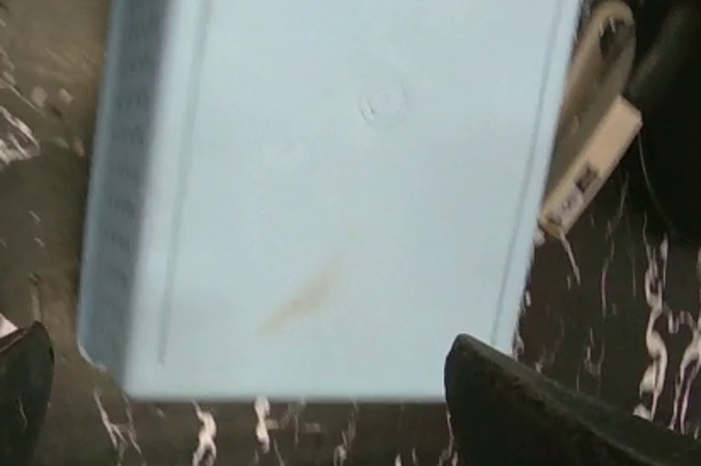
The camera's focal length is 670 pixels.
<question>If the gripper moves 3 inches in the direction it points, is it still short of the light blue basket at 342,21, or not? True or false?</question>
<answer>True.</answer>
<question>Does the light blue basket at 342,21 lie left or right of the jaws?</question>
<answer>Right.</answer>
